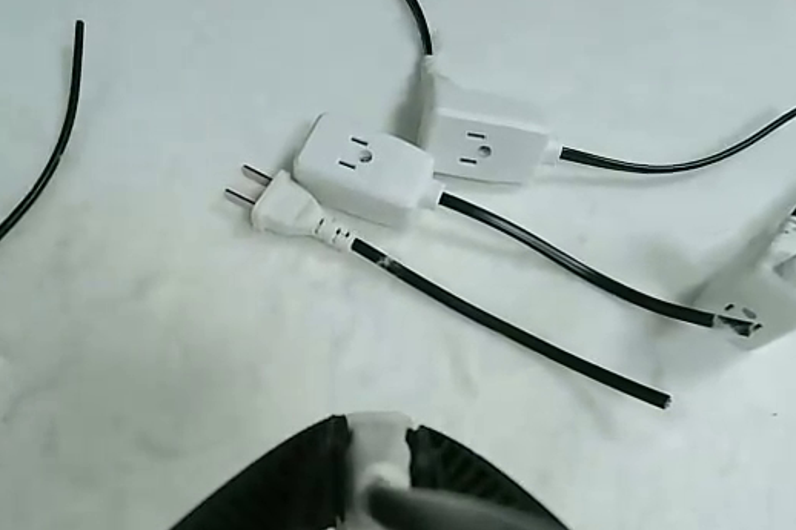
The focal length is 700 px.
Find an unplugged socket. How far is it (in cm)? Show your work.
Position in the image: (360, 169)
Edge pixels: (301, 150), (436, 199)
Span in pixels = sqrt((436 - 301)**2 + (199 - 150)**2) = 144 px
Physical span ~ 5.4 cm
Distance from the camera = focal length * physical span / span in pixels = 700 * 5.4 / 144 = 26.3 cm
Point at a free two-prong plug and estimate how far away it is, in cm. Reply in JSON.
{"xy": [280, 202], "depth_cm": 26.0}
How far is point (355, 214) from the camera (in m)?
0.271
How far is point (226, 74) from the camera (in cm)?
30.1
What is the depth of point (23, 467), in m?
0.230
